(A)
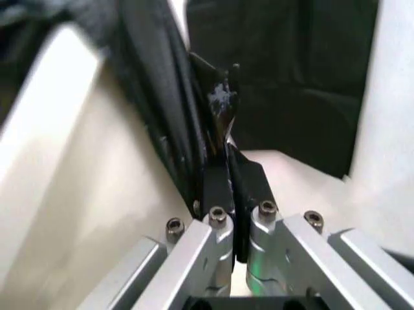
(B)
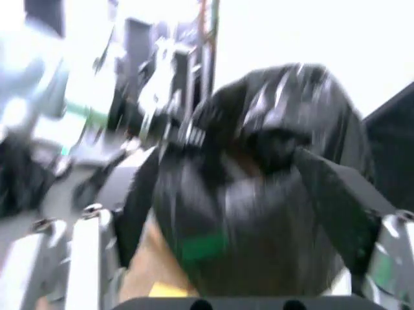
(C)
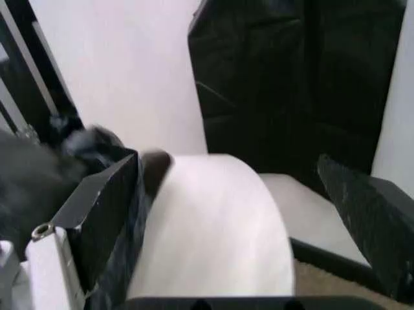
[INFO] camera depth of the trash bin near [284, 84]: 34.7 cm
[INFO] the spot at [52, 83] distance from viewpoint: 111.0 cm
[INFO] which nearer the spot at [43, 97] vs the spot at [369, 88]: the spot at [369, 88]
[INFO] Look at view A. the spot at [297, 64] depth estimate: 34.9 cm
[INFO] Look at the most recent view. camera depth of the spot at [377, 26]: 24.7 cm
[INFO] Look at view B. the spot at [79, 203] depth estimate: 103.1 cm
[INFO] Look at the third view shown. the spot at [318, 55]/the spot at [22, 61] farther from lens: the spot at [22, 61]
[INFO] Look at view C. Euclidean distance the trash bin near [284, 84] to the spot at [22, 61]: 123.2 cm
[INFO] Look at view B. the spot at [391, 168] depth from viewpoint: 37.7 cm
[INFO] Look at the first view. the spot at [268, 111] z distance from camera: 41.3 cm
